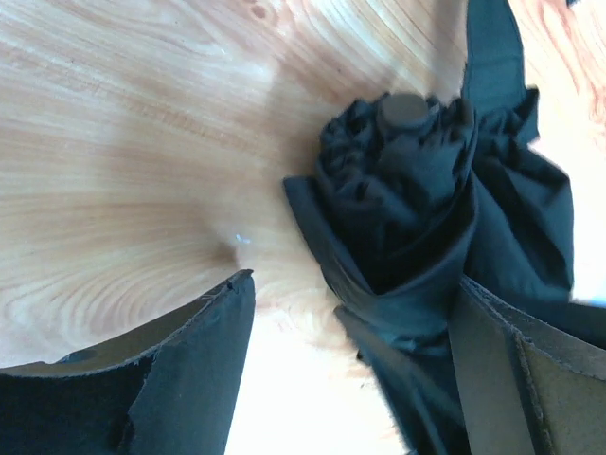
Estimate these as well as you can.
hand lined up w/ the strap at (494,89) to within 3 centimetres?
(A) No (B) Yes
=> (A) No
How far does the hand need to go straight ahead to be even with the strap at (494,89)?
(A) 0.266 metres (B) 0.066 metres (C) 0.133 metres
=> (B) 0.066 metres
